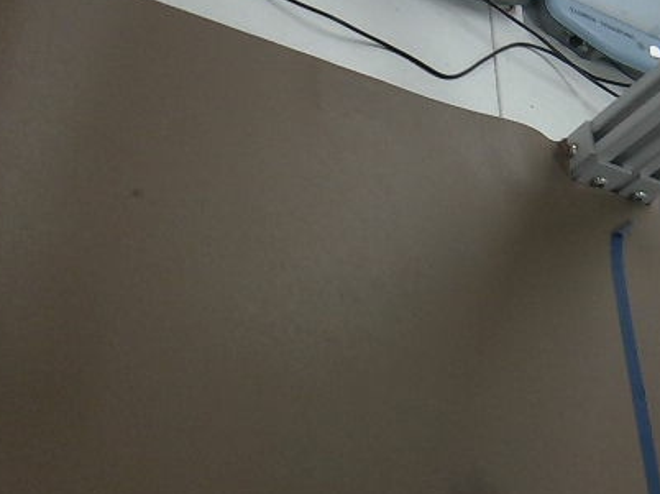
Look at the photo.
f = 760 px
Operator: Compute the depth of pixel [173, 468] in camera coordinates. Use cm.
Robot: Somewhere near 28.5 cm.
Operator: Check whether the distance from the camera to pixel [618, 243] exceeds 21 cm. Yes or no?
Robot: yes
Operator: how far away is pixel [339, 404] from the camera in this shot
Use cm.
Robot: 32.6 cm.
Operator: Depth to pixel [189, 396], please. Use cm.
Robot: I'd estimate 30.1 cm.
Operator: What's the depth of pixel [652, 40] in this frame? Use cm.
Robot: Roughly 73.1 cm.
